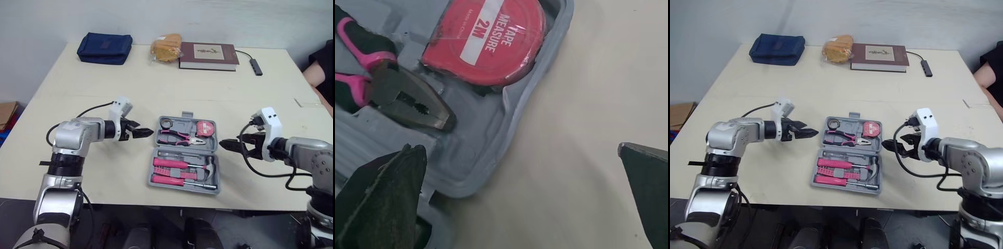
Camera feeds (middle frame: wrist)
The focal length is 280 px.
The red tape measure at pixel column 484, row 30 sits 15.7 cm from the camera.
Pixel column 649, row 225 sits 8.2 cm from the camera.
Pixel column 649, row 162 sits 8.1 cm from the camera.
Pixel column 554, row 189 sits 15.2 cm from the camera.
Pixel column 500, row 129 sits 15.4 cm from the camera.
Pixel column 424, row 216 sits 14.4 cm from the camera.
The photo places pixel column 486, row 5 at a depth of 15.8 cm.
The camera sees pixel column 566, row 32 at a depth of 15.5 cm.
